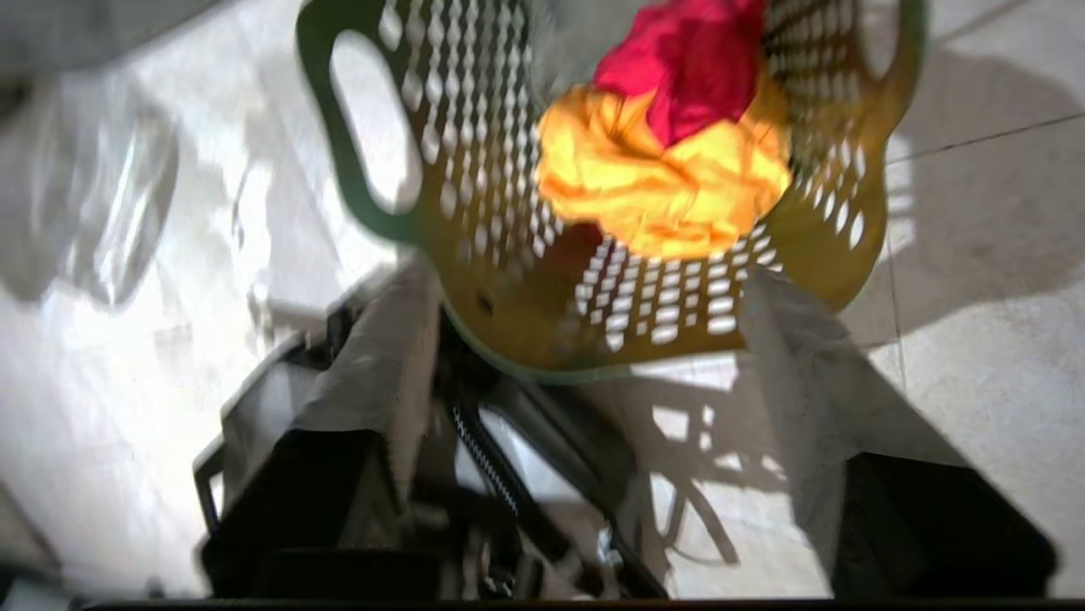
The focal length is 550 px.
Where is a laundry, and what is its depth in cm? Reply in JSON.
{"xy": [680, 198], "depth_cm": 45.8}
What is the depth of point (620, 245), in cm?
54.7
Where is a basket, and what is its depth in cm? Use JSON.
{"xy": [559, 327], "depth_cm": 44.1}
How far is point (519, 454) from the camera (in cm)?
49.9
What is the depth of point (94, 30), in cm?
63.7
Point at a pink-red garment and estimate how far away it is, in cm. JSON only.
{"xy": [687, 53], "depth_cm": 45.0}
